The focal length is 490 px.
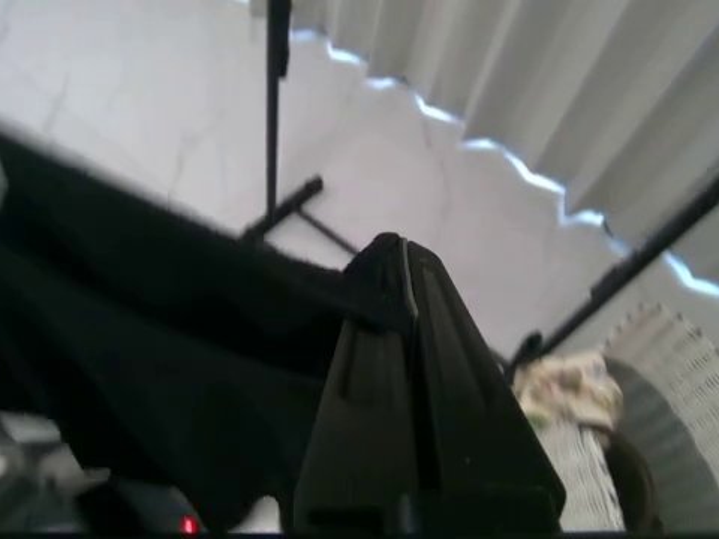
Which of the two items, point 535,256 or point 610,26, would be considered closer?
point 610,26

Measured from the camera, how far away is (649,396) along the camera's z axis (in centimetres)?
87.1

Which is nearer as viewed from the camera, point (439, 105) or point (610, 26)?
point (610, 26)

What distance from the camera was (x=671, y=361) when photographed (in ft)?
2.696

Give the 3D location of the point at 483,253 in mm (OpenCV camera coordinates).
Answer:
(342, -44, 1353)

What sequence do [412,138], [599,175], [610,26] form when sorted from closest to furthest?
[610,26]
[599,175]
[412,138]

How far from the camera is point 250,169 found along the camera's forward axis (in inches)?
54.15

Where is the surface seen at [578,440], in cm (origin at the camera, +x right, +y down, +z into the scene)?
(29.2, 22.8, 64.4)

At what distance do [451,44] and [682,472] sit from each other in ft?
3.821

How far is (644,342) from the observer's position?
832 mm

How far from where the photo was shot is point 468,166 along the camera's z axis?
151.6cm

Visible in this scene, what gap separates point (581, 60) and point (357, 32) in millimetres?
727

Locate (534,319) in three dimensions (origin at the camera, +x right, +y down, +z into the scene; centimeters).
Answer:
(45.2, 13.0, 126.3)

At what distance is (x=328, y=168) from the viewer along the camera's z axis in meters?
1.429

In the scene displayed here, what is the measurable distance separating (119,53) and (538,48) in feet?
4.176

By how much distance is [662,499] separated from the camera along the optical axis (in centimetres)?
86.4

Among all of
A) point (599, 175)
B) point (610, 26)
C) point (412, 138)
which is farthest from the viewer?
point (412, 138)

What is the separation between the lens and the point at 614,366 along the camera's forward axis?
881 millimetres

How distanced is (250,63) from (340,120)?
376 millimetres

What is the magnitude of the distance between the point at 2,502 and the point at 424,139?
4.534 ft

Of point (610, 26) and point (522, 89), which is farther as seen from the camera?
point (522, 89)

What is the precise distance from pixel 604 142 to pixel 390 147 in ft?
1.969

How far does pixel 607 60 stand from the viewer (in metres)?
1.151
